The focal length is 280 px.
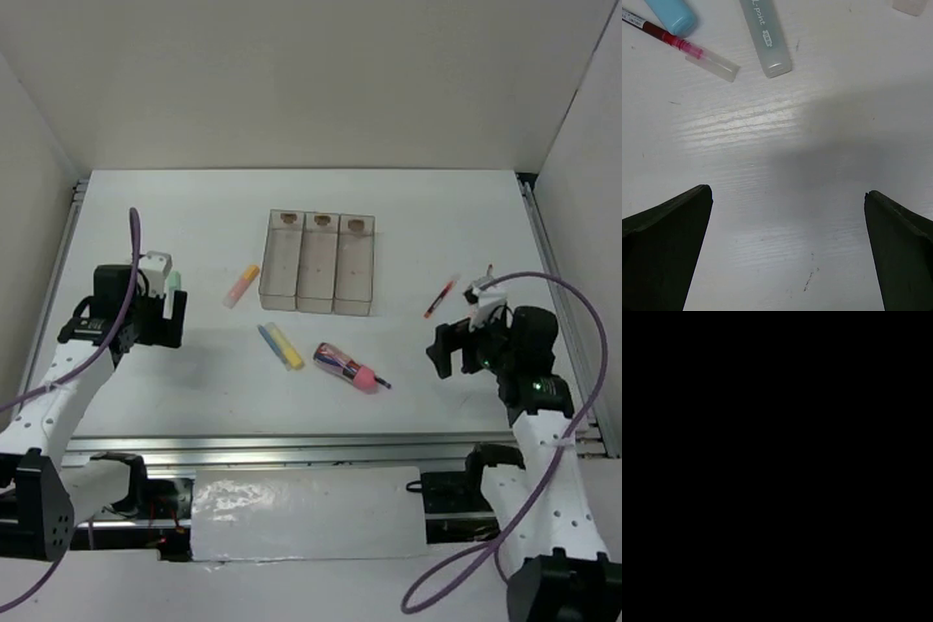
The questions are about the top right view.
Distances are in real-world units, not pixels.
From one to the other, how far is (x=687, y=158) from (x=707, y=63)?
84mm

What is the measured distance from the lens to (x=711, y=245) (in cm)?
26.6

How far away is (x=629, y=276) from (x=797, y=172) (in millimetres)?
177

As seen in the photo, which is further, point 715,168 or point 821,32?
point 715,168

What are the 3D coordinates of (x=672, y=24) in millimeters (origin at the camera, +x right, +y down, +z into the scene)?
(-82, -102, 227)

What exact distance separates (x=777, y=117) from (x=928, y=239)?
18.2 centimetres

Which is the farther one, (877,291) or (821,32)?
(877,291)

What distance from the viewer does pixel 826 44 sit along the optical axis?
0.756 ft

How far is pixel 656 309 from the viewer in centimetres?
9.7

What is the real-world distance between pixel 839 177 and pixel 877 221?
121mm

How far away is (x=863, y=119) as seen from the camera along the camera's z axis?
235 millimetres

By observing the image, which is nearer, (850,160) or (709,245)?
(850,160)

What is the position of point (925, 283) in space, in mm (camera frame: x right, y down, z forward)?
(42, 36, 75)

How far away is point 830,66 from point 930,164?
11.9 centimetres

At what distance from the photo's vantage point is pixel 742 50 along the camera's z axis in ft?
0.785

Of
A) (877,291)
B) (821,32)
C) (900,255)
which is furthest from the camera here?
(877,291)

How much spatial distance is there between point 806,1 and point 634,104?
170mm

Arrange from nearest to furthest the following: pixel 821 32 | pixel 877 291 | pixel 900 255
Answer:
1. pixel 900 255
2. pixel 821 32
3. pixel 877 291

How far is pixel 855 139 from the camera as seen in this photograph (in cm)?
23.8

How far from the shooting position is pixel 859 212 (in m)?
0.245

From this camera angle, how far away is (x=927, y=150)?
23.1cm

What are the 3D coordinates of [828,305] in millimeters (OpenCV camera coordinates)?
(48, 143, 261)

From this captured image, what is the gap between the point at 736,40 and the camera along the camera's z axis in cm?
23.9
